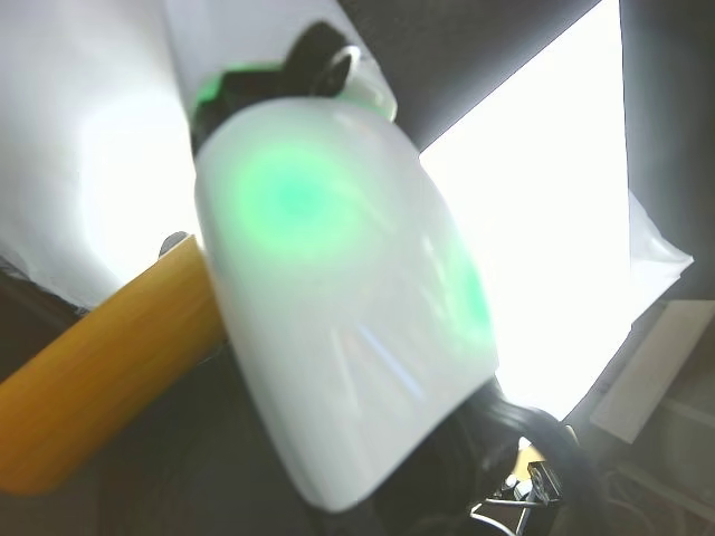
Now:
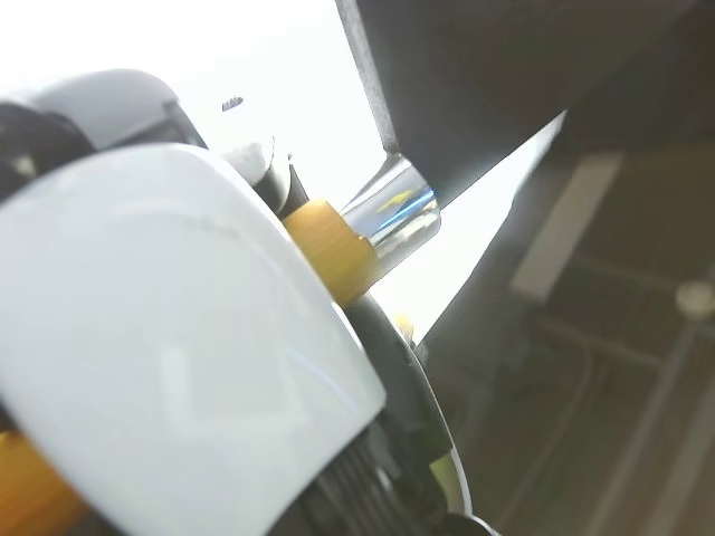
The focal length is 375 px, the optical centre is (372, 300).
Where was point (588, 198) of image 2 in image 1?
[680, 339]
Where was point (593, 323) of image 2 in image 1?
[692, 482]
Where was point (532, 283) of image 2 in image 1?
[614, 421]
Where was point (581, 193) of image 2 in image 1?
[672, 334]
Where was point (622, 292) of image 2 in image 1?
out of view
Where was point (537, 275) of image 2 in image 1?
[620, 413]
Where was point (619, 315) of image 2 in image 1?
out of view
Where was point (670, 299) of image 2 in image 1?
out of view
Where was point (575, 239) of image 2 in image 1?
[666, 381]
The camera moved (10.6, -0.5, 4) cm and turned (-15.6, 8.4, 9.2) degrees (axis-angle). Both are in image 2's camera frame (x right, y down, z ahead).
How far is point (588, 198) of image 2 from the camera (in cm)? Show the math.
In image 1: (680, 339)
Lens distortion: too large to triangulate
Estimated depth ≈ 207.9 cm
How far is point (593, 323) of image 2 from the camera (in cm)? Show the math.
In image 1: (692, 482)
Lens distortion: too large to triangulate
Estimated depth ≈ 207.0 cm
